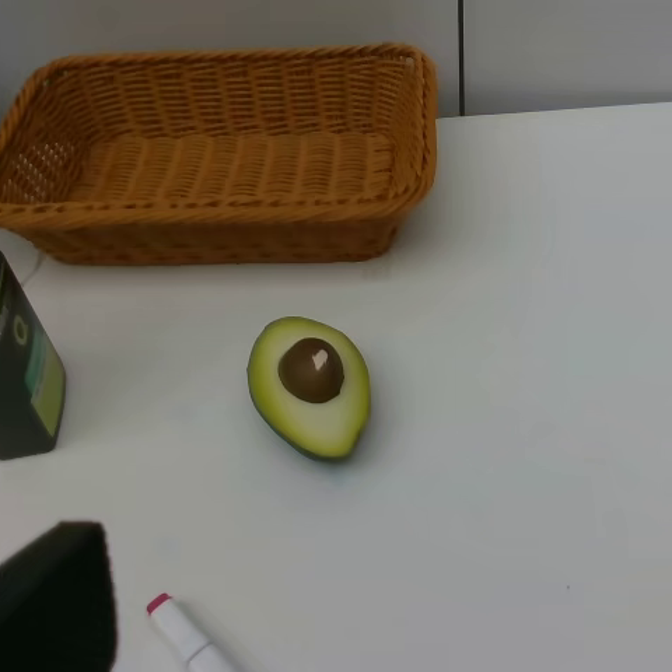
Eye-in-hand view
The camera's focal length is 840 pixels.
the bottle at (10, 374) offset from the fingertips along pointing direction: 289 millimeters.
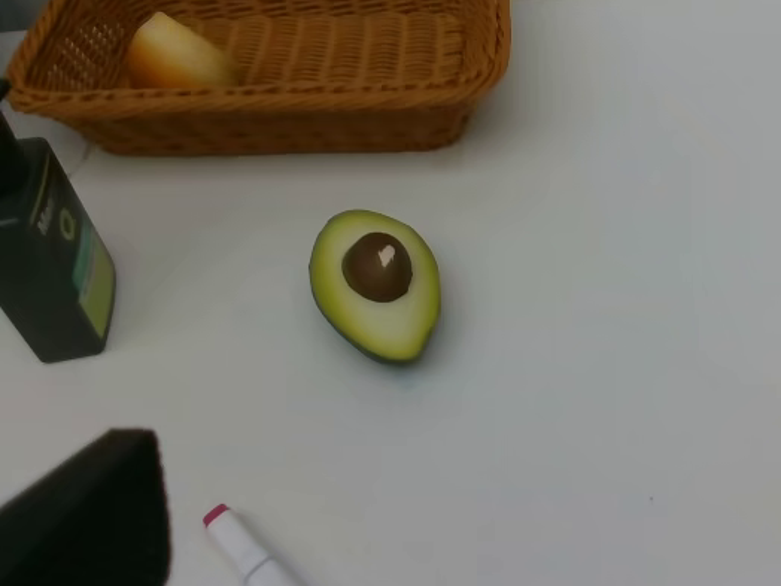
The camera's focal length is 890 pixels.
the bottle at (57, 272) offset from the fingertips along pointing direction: 288 millimeters.
